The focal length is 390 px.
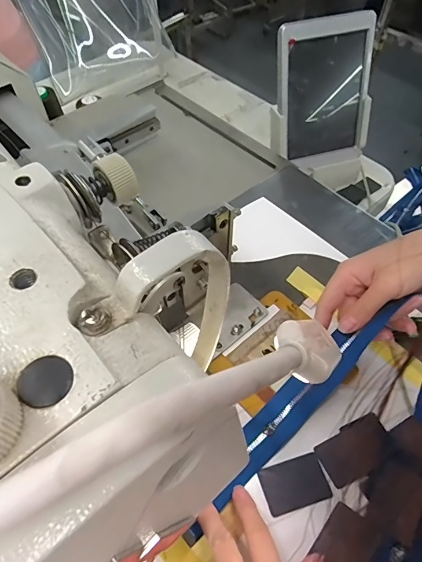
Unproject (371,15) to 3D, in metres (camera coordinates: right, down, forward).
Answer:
(0.228, -0.377, 0.562)

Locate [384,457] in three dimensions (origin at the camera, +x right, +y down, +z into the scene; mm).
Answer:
(142, 145, 317)

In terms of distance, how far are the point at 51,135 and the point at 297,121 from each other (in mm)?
368

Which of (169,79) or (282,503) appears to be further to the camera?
(169,79)

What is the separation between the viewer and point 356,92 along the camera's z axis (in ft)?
2.072

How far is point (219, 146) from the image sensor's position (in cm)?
58.8

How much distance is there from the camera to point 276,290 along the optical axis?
1.361ft

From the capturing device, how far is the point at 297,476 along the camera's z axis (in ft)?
1.025

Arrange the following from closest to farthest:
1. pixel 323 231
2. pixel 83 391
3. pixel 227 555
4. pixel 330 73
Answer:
pixel 83 391, pixel 227 555, pixel 323 231, pixel 330 73

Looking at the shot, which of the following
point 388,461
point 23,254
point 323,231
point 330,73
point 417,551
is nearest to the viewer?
point 23,254

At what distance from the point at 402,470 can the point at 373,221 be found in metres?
0.288

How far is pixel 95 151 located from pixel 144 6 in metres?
0.600

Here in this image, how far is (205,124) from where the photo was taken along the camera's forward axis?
24.54 inches

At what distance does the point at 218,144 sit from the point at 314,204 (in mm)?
179

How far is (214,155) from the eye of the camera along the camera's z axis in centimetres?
57.3

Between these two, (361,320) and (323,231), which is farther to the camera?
(323,231)

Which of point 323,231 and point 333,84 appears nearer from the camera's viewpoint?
point 323,231

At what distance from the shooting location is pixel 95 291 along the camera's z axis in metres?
0.110

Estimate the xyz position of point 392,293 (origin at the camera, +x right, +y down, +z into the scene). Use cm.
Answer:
(15.2, 1.0, 32.5)

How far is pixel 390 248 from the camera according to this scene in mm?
335

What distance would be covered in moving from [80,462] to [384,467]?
0.317 m

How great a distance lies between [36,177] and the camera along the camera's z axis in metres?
0.140

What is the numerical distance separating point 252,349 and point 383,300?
125mm
